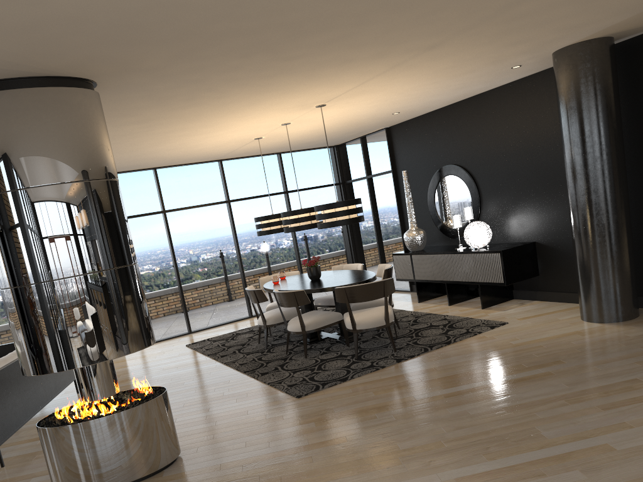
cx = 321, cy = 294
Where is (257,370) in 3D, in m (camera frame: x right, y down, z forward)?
(-0.70, 0.85, 6.12)

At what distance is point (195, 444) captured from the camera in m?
4.37

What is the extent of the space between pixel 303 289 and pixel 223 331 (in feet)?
9.71

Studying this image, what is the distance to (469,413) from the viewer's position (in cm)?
401

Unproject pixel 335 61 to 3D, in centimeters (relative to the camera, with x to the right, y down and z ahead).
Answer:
(11, -182, 434)

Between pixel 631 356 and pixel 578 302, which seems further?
pixel 578 302

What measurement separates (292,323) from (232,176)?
3.98 meters

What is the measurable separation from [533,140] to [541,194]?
2.14 ft

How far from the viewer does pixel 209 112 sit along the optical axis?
536 centimetres

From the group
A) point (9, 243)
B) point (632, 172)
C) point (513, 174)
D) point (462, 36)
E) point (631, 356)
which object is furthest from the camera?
point (513, 174)

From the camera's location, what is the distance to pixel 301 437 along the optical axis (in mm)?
4127

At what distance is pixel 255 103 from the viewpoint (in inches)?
210

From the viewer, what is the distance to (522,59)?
552 cm

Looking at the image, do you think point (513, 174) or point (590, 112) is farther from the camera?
point (513, 174)

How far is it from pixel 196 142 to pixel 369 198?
3658 millimetres

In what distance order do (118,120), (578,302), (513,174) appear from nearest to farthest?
(118,120)
(578,302)
(513,174)

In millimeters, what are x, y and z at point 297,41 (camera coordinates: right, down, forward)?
(-155, -1669, 3654)

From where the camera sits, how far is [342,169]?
10.3 meters

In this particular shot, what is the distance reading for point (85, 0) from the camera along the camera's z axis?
8.22 feet

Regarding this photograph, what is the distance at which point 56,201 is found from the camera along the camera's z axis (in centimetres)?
351

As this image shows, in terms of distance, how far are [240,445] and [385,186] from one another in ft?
20.4

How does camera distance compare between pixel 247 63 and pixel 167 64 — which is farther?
pixel 247 63

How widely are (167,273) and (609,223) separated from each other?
6.41 meters
